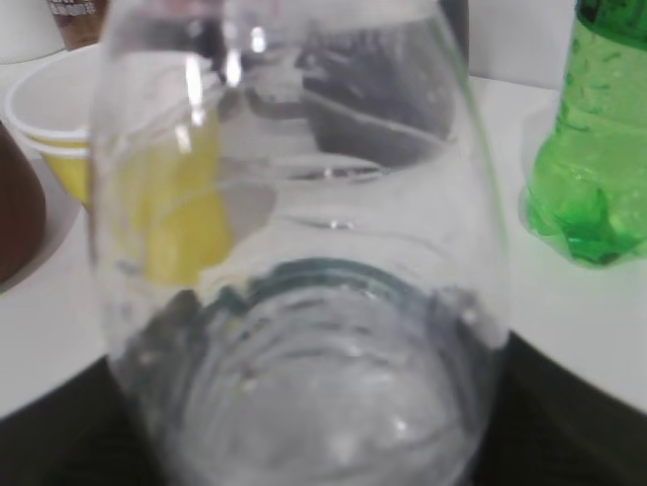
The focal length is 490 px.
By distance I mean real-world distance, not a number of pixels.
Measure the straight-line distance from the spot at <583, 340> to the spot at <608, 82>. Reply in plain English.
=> The Euclidean distance from the spot at <583, 340> to the spot at <608, 82> measures 9.4 centimeters.
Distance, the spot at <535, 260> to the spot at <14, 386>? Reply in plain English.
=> A string stretched from the spot at <535, 260> to the spot at <14, 386> would measure 22.2 centimeters.
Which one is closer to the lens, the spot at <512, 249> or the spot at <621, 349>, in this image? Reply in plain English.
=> Out of the spot at <512, 249> and the spot at <621, 349>, closest to the camera is the spot at <621, 349>.
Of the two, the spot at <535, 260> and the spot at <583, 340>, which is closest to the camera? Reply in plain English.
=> Between the spot at <535, 260> and the spot at <583, 340>, the one more in the foreground is the spot at <583, 340>.
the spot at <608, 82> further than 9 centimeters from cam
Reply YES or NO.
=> YES.
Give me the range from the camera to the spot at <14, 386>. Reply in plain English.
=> Relative to the camera, the spot at <14, 386> sits at a depth of 19.8 centimeters.
